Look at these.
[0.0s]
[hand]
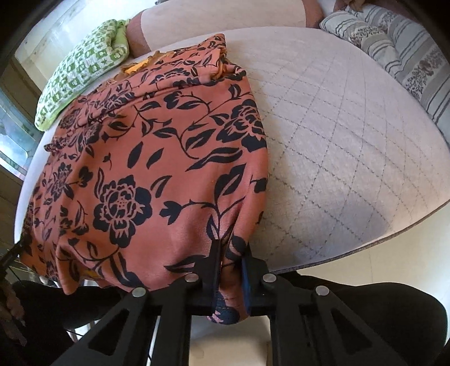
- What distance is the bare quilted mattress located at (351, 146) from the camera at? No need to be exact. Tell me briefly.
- Estimated at 5 in.
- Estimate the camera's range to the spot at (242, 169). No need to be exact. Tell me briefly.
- Close to 5 in.
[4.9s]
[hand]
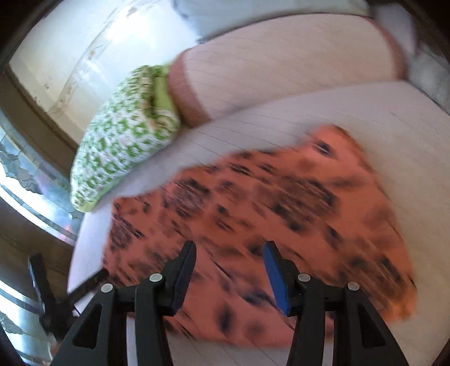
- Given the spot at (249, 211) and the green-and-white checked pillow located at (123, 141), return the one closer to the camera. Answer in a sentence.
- The spot at (249, 211) sits closer.
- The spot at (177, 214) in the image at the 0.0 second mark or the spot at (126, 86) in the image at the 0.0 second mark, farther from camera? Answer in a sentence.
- The more distant is the spot at (126, 86) in the image at the 0.0 second mark.
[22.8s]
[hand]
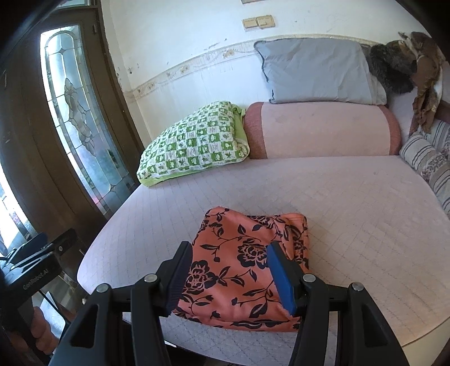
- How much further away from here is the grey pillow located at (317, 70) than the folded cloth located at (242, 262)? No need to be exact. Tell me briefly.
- By about 11 in.
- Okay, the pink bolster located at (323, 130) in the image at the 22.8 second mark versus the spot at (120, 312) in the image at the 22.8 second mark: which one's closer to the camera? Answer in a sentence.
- The spot at (120, 312) in the image at the 22.8 second mark sits closer.
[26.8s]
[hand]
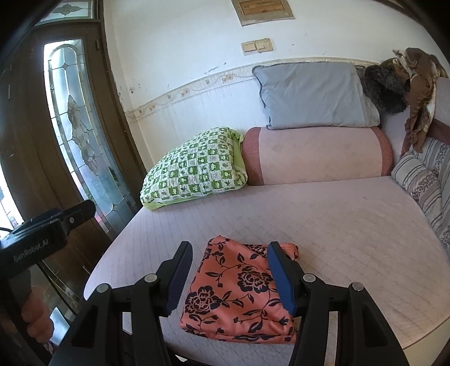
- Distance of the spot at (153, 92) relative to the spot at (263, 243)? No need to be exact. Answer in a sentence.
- I get 48 in.
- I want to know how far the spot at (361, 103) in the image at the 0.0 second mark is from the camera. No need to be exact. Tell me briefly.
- Approximately 6 in.
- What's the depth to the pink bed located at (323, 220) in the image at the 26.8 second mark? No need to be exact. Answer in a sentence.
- It's roughly 20 in from the lens.
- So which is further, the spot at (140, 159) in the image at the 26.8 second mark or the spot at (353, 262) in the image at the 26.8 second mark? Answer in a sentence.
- The more distant is the spot at (140, 159) in the image at the 26.8 second mark.
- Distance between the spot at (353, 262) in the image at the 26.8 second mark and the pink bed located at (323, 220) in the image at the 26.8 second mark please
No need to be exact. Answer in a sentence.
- It's about 7 in.
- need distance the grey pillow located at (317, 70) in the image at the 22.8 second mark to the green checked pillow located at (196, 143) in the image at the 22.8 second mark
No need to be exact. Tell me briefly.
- roughly 27 in
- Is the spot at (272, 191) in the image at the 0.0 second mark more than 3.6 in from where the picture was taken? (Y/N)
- Y
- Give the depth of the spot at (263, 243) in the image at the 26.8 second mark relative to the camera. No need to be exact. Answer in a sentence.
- The depth is 19 in.
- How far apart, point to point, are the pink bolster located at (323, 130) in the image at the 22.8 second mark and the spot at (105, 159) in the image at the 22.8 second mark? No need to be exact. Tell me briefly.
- Around 50 in.
